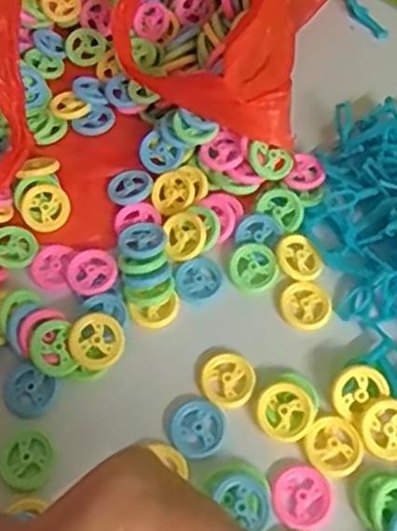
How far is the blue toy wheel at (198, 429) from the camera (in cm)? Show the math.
Opposite edges: (194, 396), (194, 460)
Actual span ≈ 3.3 cm
Apparent span = 460 - 396 = 64 px
Focal length ≈ 700 px
Distance = focal length · actual span / apparent span = 700 · 3.3 / 64 = 36.1 cm
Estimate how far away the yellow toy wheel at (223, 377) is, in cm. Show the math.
Opposite edges: (197, 380), (257, 380)
Actual span ≈ 3.2 cm
Apparent span = 257 - 197 = 60 px
Distance = focal length · actual span / apparent span = 700 · 3.2 / 60 = 37.3 cm
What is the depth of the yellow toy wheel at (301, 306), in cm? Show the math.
Opposite edges: (277, 307), (332, 307)
Actual span ≈ 3.2 cm
Apparent span = 332 - 277 = 55 px
Distance = focal length · actual span / apparent span = 700 · 3.2 / 55 = 40.7 cm
